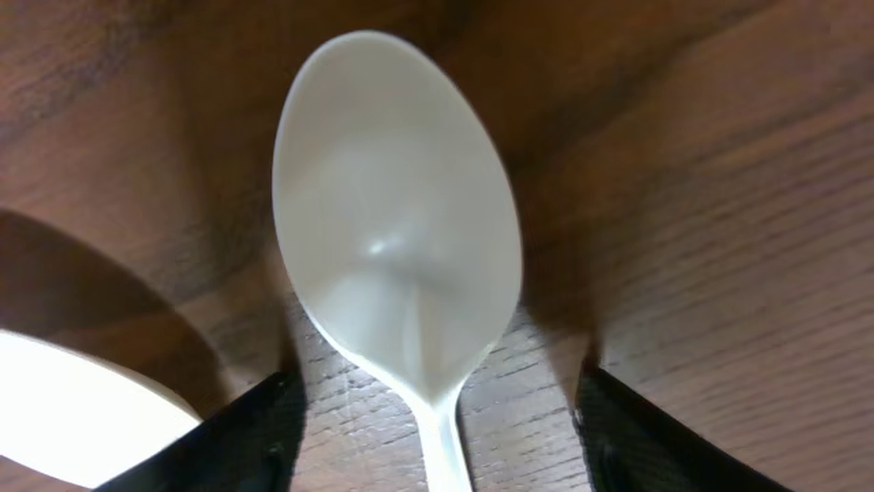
The gripper-frame vertical offset from the gripper line to the white spoon @ (396,212) comes out to 1.7 inches up.
